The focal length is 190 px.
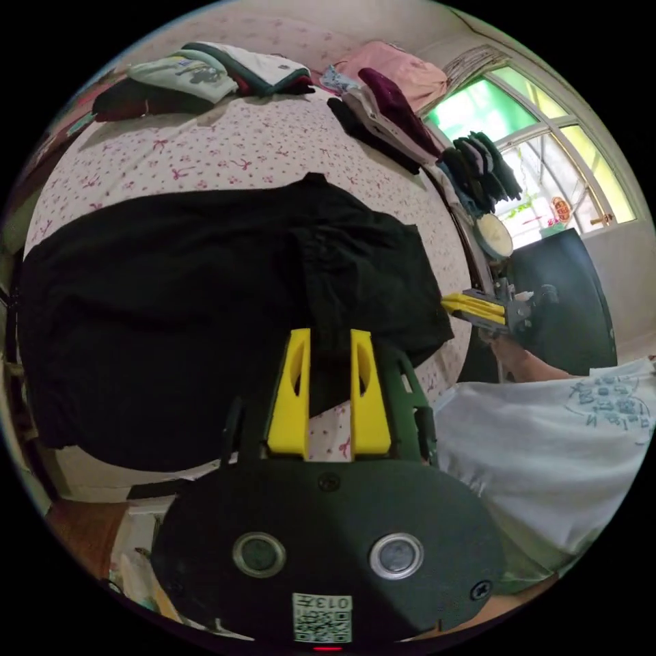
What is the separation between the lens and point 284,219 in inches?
9.27

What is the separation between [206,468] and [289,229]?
307 mm

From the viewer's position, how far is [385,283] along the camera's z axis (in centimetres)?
30.7

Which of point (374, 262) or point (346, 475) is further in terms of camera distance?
point (374, 262)

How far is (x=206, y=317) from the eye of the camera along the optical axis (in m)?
0.17

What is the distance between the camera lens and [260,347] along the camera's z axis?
0.659 feet

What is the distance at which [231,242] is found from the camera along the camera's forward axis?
0.20 meters

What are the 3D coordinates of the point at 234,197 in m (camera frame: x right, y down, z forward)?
(-0.126, -0.178, 0.197)

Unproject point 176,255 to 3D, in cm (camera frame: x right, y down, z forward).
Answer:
(-16.7, -8.5, 15.9)

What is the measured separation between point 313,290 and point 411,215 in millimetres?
483

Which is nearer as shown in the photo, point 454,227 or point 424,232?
point 424,232

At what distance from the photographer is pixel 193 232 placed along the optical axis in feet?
0.56

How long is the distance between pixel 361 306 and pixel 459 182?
1.07 meters

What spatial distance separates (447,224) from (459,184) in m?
0.31

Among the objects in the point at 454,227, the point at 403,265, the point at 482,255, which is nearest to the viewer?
the point at 403,265

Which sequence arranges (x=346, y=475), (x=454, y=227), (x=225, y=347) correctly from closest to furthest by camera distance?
(x=346, y=475) < (x=225, y=347) < (x=454, y=227)

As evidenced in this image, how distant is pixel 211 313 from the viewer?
17.7cm

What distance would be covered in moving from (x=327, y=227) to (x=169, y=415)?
1.019 ft

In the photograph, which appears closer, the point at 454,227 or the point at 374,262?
the point at 374,262

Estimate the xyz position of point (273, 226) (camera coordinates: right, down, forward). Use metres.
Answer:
(-0.075, -0.142, 0.227)

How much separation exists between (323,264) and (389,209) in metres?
0.33

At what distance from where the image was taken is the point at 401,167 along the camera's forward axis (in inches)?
23.15

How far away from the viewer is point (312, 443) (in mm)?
217
